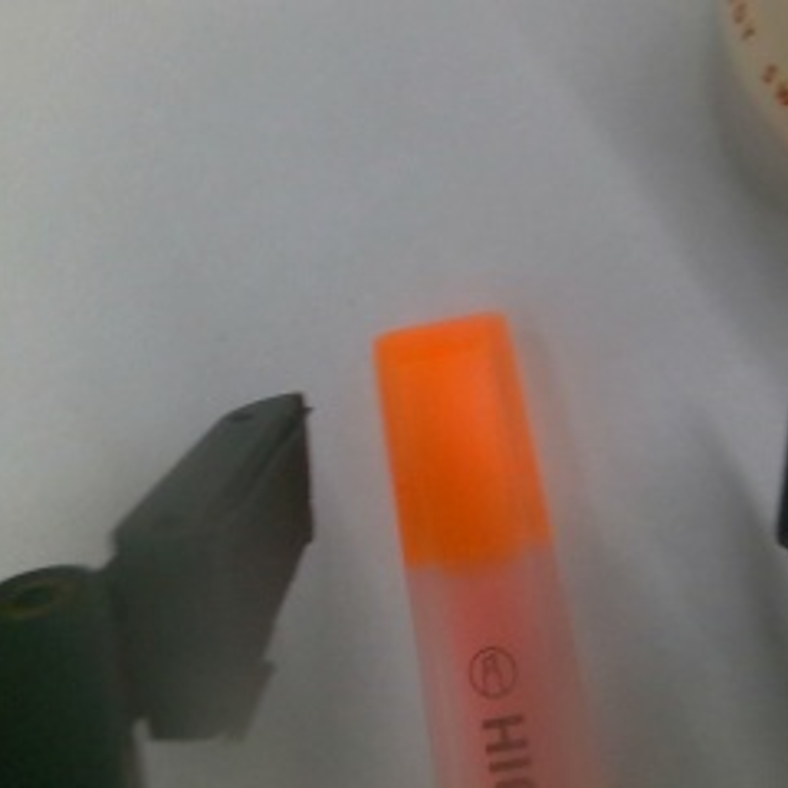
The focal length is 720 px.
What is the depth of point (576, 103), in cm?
14.3
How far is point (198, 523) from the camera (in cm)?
6.6
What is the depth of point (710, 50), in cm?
14.3
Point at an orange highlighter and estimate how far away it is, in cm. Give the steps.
Pixel: (500, 664)
Endpoints: (408, 570), (551, 548)
Span in the image = √((551 - 408)² + (570 - 548)²) = 145 px
Physical span ≈ 2.3 cm
Depth = focal length × physical span / span in the image = 720 × 2.3 / 145 = 11.4 cm
